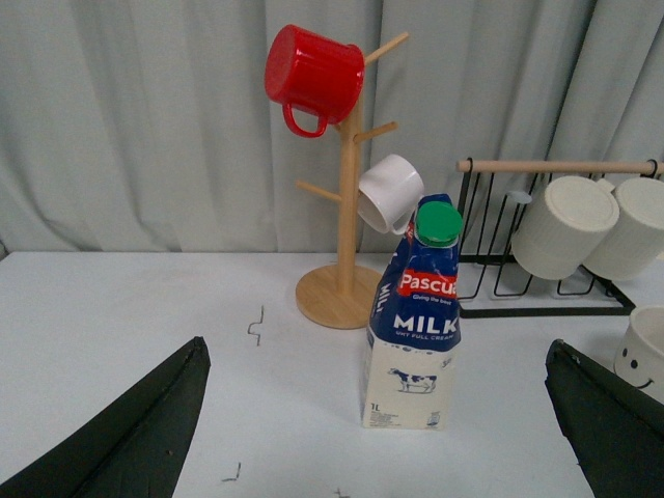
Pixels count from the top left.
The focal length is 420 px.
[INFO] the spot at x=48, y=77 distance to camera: 17.8 in.
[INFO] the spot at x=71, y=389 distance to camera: 15.9 in.
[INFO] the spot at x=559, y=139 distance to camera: 20.9 in.
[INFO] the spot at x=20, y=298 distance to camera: 20.6 in.
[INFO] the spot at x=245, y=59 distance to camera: 18.0 in.
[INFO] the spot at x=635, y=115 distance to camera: 20.0 in.
